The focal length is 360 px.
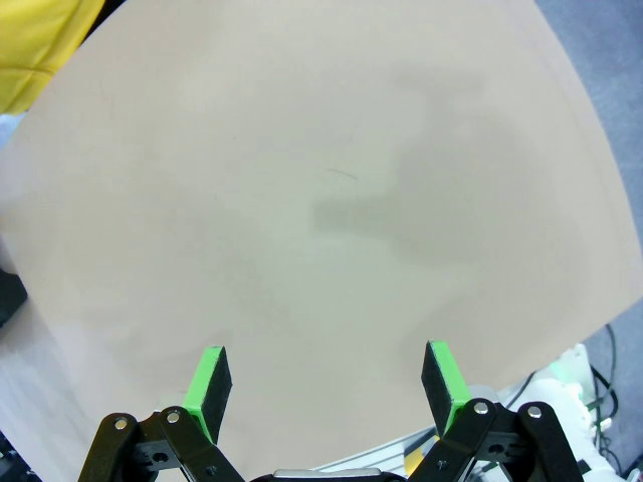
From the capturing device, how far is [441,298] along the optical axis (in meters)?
0.340

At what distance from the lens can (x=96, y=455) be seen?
0.227 ft

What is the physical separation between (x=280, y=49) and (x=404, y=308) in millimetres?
273

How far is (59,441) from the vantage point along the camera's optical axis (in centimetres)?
48.8

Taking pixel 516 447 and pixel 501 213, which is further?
pixel 501 213

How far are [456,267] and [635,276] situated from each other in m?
0.235

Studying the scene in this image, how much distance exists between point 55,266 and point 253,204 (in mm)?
294

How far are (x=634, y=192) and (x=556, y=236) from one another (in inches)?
49.73

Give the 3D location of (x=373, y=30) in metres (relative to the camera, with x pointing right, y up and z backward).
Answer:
(0.047, 0.198, -0.287)

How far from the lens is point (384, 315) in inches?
13.79

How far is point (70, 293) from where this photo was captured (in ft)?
1.292

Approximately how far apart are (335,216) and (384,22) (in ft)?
0.616

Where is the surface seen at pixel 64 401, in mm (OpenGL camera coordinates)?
(-417, -247, -451)

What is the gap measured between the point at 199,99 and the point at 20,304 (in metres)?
0.388

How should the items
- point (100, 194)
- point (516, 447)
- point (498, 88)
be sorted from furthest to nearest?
1. point (100, 194)
2. point (498, 88)
3. point (516, 447)

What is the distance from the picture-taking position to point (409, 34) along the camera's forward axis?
284 millimetres

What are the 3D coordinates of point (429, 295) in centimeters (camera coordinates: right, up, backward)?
(10.4, -4.5, -34.1)

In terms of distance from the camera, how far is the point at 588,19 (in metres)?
0.915

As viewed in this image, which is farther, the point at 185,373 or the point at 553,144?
the point at 185,373

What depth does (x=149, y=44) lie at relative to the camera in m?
0.309

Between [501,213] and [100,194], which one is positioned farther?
[100,194]

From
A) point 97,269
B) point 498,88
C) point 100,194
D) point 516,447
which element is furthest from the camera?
point 97,269

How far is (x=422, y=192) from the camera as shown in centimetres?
31.8
